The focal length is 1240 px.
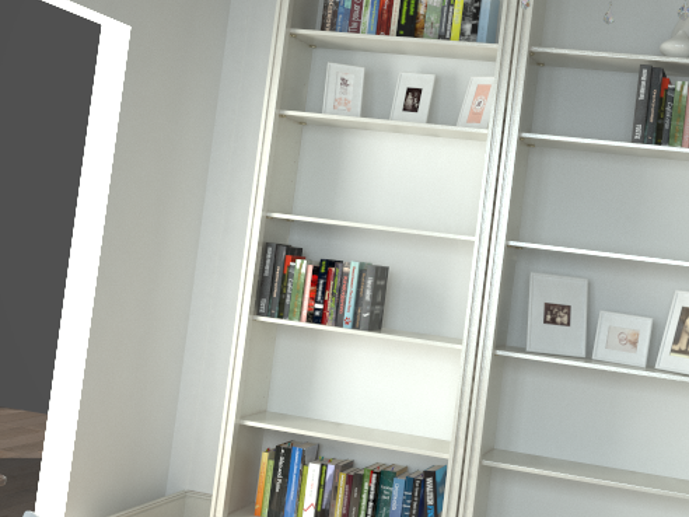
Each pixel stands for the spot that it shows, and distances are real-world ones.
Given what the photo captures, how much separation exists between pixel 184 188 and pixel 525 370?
62.2 inches

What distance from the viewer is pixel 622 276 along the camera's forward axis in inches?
189

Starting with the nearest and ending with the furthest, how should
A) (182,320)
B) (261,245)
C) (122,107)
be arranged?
(122,107)
(261,245)
(182,320)

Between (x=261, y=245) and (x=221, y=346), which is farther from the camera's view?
(x=221, y=346)

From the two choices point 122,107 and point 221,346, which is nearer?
point 122,107

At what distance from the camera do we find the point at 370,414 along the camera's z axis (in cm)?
511

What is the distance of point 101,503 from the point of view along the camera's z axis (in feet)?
15.9

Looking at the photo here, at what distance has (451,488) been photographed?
4.61 meters

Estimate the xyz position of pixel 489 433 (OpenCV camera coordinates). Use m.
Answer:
(0.56, 0.67, 4.82)

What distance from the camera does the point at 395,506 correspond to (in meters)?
4.82

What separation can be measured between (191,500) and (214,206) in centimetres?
124

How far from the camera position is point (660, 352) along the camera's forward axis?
4.57 meters

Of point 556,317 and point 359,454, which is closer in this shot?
point 556,317

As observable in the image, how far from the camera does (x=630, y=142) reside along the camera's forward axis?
189 inches

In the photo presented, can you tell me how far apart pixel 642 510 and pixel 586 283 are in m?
0.89

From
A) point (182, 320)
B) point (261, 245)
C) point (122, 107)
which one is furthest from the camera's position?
point (182, 320)

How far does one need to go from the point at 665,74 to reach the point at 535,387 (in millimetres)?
1317

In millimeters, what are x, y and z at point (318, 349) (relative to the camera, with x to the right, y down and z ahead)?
(-104, 374, 5184)

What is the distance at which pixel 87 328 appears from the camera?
4.60 metres

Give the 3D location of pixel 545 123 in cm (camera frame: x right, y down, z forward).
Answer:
(80, -54, 490)

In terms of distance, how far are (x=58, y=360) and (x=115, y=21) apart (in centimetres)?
125

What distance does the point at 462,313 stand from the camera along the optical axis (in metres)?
4.99

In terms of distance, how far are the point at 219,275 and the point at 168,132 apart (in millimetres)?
701
